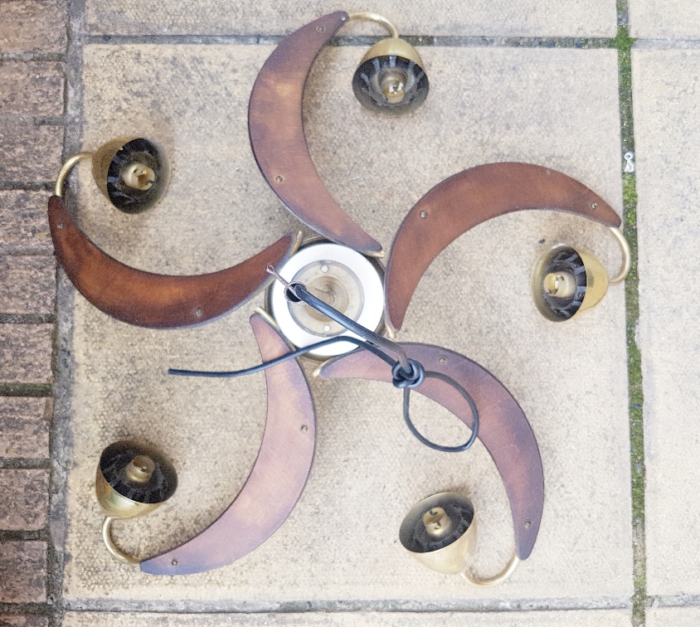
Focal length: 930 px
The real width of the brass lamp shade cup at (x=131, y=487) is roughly 83 mm.
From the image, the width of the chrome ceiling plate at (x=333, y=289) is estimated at 130 mm.
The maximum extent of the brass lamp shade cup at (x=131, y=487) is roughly 124 mm.
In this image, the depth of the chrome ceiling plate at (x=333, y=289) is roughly 1017 mm.
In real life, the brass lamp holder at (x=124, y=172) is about 121 mm long.
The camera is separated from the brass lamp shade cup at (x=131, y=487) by 1013 mm.
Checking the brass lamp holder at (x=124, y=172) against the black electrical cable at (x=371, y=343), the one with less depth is the black electrical cable.
